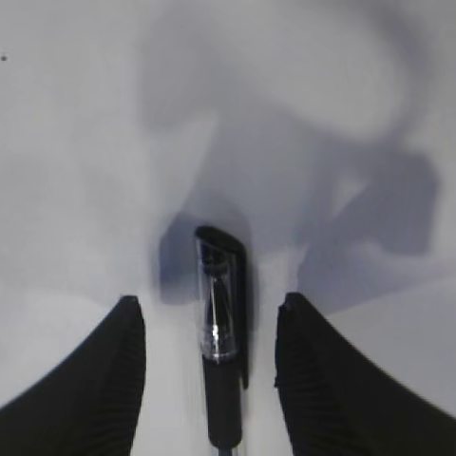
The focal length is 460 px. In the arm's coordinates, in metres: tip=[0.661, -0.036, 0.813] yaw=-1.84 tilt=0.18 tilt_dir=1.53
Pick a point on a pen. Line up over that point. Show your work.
Pen: at (222, 332)
Going straight down, the gripper lands at: (209, 302)
Gap right in the picture ≈ 0.004 m
Gap up in the picture ≈ -0.009 m
Picture right, in the arm's axes = (cos(yaw), sin(yaw)) = (cos(-1.84), sin(-1.84)) = (-0.266, -0.964)
Picture up, in the arm's axes = (-sin(yaw), cos(yaw)) = (0.964, -0.266)
Move = gap right * picture right + gap up * picture up = 0.004 * (-0.266, -0.964) + (-0.009) * (0.964, -0.266) = (-0.010, -0.001) m
Target = tip + move = (0.661, -0.036) + (-0.010, -0.001) = (0.651, -0.037) m
Distance to move = sqrt((-0.010)^2 + (-0.001)^2) = 0.010 m
Lined up already (within 0.02 m)? 0.010 < 0.02, so yes
